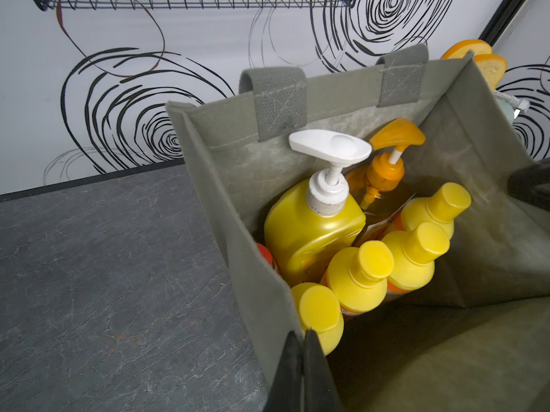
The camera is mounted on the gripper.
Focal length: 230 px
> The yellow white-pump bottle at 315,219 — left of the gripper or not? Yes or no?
No
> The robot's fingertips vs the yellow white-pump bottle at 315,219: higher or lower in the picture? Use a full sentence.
The robot's fingertips are lower in the picture.
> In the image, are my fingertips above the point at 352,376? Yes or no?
Yes.
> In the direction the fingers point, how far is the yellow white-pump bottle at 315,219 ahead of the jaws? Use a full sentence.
Moving straight along its axis, the tool tip reaches the level of the yellow white-pump bottle at 315,219 after 116 mm.
